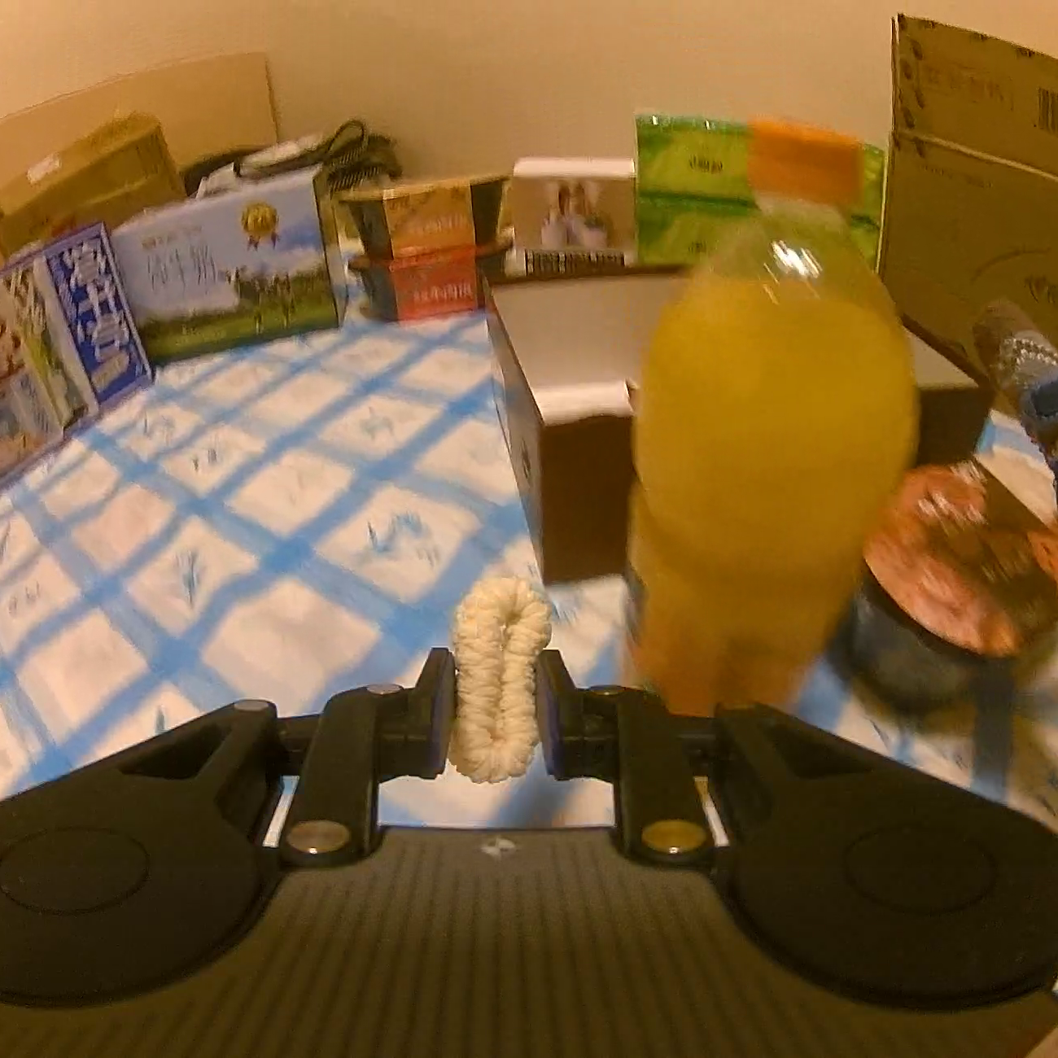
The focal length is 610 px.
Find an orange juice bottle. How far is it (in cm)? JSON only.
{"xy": [773, 456], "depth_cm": 14.1}
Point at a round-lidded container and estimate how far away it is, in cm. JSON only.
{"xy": [960, 561], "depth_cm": 24.0}
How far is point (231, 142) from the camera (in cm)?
133.6
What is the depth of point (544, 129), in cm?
110.6
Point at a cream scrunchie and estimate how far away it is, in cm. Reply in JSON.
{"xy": [497, 680], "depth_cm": 15.2}
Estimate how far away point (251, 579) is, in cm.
39.4
